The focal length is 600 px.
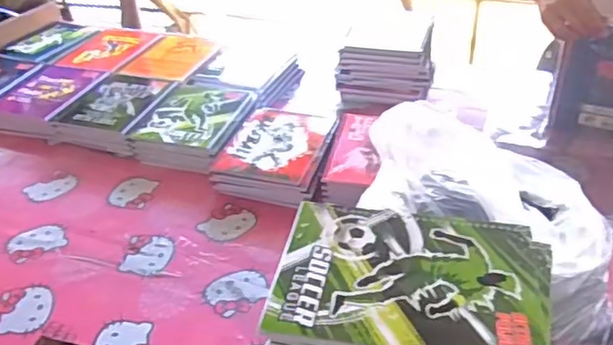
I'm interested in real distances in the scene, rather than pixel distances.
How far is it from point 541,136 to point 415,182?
0.54m

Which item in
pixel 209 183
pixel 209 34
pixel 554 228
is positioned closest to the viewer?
pixel 554 228

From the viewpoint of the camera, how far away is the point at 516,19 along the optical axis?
5.791 ft

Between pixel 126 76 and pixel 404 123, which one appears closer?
pixel 404 123

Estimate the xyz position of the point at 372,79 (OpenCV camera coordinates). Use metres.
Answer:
(0.126, -0.176, 1.133)

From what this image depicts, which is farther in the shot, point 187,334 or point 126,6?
point 126,6

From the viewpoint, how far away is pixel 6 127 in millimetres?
1122

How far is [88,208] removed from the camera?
0.93 meters

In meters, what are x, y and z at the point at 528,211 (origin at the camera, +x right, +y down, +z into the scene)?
(0.215, 0.038, 0.584)

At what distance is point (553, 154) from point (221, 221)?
60.7 centimetres

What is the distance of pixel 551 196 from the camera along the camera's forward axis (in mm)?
678

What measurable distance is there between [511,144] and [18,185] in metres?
0.85

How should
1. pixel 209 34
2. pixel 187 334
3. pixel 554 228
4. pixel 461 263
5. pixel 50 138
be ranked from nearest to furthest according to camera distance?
pixel 461 263 → pixel 554 228 → pixel 187 334 → pixel 50 138 → pixel 209 34

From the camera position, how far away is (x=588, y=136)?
1.04 metres

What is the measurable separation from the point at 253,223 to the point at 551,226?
1.448 ft

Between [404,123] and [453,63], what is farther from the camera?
[453,63]

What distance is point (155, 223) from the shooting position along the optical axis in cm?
89.4

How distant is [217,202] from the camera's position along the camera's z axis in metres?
0.92

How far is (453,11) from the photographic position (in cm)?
181.2

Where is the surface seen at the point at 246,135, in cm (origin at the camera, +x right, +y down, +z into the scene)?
(-10.2, -6.2, 100.8)

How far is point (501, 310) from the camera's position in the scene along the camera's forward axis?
44.0 cm

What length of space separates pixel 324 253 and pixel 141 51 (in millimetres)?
944

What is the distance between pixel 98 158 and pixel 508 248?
0.76m
